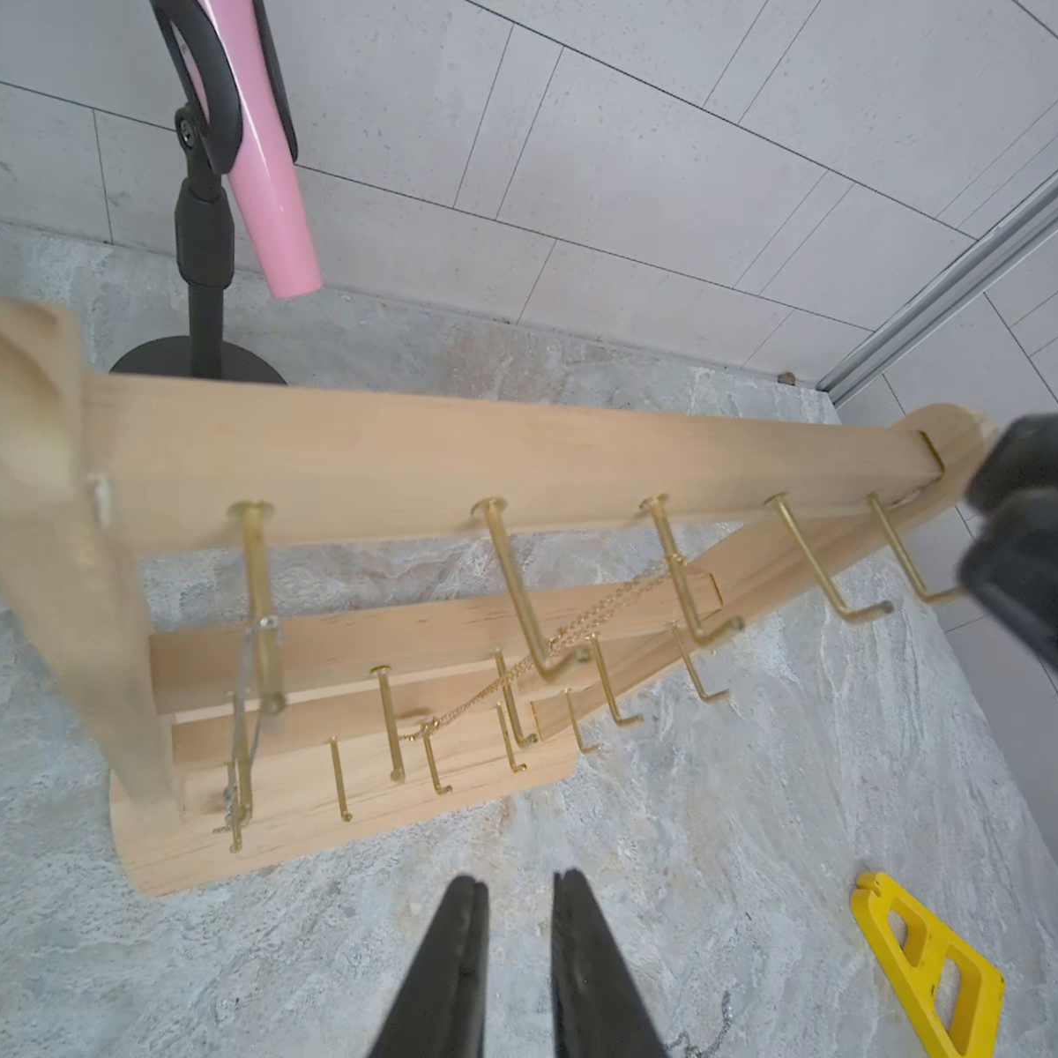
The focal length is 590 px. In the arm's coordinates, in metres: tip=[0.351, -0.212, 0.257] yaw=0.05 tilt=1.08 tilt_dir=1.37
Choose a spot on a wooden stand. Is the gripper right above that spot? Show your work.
Wooden stand: pixel (90, 468)
Going straight down, the gripper lands at: (307, 929)
Gap right in the picture ≈ -0.069 m
Gap up in the picture ≈ 0.040 m
Picture right, in the arm's axes = (cos(yaw), sin(yaw)) = (cos(0.05), sin(0.05)) = (0.999, 0.050)
Picture up, in the arm's axes = (-sin(yaw), cos(yaw)) = (-0.050, 0.999)
Move = gap right × picture right + gap up × picture up = -0.069 × (0.999, 0.050) + 0.040 × (-0.050, 0.999) = (-0.071, 0.037) m
Target = tip + move = (0.351, -0.212) + (-0.071, 0.037) = (0.280, -0.175) m
Length of the move = √((-0.071)² + 0.037²) = 0.080 m
Lined up (within 0.02 m)? 0.080 ≥ 0.02, so no
